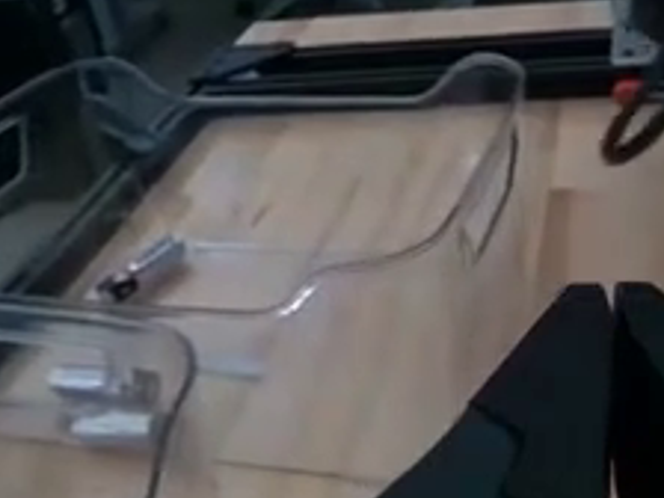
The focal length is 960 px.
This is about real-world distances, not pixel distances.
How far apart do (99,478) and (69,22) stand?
2.274 m

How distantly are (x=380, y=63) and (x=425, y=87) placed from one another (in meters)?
0.058

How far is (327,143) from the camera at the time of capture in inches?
24.47

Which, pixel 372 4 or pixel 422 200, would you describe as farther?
pixel 372 4

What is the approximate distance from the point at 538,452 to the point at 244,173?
0.548 m

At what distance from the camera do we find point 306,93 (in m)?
0.674

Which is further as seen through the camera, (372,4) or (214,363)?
(372,4)

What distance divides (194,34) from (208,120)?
2820mm

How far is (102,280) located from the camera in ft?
1.718

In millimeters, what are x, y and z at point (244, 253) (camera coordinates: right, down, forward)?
(-44, 1, 530)

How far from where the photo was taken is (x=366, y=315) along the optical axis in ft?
1.513

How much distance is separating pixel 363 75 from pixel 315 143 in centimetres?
8.5

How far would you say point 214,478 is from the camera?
1.298ft

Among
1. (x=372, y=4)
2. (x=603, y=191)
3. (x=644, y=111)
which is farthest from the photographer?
(x=372, y=4)

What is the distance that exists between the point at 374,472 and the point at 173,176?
0.304 meters

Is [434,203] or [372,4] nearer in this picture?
[434,203]

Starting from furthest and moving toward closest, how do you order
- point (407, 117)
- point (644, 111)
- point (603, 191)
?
point (407, 117), point (644, 111), point (603, 191)

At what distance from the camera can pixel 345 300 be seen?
0.477m

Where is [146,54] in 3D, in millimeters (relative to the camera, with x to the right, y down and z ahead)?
(-601, -650, 3307)

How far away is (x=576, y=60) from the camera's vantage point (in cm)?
61.9

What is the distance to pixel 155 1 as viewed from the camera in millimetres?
3753

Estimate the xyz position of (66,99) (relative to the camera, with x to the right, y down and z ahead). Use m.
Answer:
(-0.144, -0.084, 0.561)

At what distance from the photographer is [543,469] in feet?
0.211
